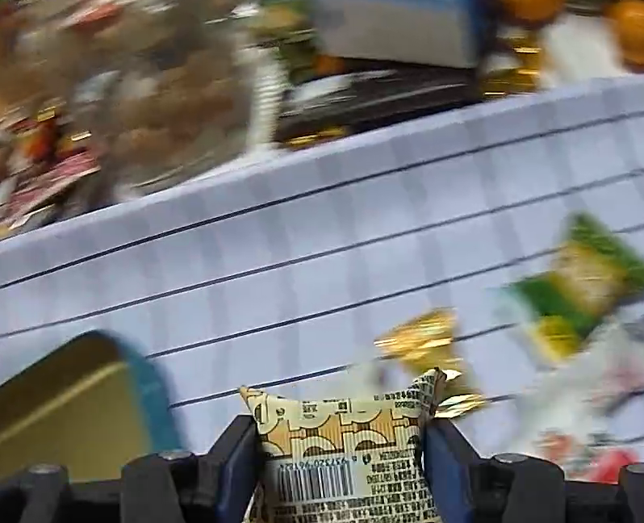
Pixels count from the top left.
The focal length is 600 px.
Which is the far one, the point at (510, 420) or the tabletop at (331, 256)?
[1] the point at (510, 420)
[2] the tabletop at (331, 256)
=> 2
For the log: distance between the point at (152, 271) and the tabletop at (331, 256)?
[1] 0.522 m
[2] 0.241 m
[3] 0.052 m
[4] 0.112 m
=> 4
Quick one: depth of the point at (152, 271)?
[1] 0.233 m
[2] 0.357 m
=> 2
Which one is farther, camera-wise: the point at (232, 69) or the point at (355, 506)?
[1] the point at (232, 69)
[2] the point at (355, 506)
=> 1
